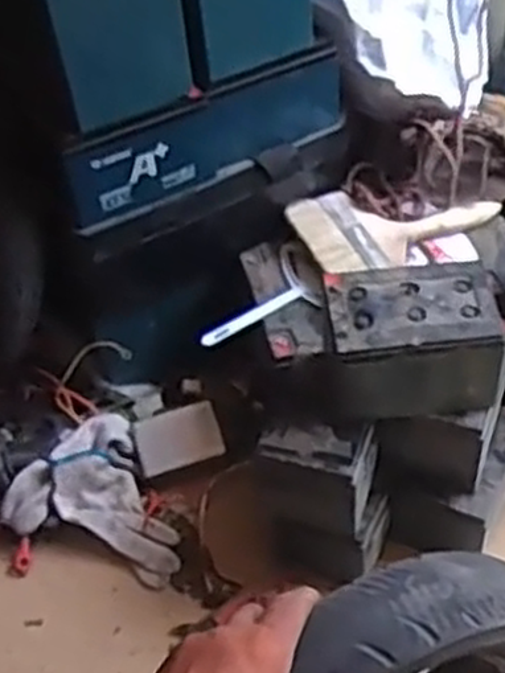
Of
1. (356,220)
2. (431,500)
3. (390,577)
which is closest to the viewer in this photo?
(390,577)

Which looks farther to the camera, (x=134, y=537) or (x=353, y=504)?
(x=134, y=537)

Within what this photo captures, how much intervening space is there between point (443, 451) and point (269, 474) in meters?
0.168

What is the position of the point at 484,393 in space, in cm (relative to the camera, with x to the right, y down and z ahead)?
(20.8, 5.1, 85.0)

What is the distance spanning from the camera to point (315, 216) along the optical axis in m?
1.049

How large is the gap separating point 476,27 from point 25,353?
59.3 centimetres

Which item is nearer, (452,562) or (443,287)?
(452,562)

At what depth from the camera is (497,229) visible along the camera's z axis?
1053 mm

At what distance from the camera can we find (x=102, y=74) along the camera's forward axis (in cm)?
85.2

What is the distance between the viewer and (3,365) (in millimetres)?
1011

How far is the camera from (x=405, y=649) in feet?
1.776

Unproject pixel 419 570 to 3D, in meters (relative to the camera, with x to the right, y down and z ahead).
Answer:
(0.104, 0.145, 0.583)

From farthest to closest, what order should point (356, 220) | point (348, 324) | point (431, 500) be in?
1. point (356, 220)
2. point (431, 500)
3. point (348, 324)

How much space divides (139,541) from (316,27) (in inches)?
21.31

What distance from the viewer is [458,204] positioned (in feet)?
3.511

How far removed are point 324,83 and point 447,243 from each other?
0.213 metres

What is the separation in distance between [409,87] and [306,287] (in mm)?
235

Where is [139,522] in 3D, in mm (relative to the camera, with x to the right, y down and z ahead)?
(-118, 197, 1015)

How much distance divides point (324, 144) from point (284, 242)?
11.1cm

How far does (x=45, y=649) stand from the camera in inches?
37.39

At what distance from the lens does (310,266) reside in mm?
1035

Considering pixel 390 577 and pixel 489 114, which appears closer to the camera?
pixel 390 577

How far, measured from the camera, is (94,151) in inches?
35.12
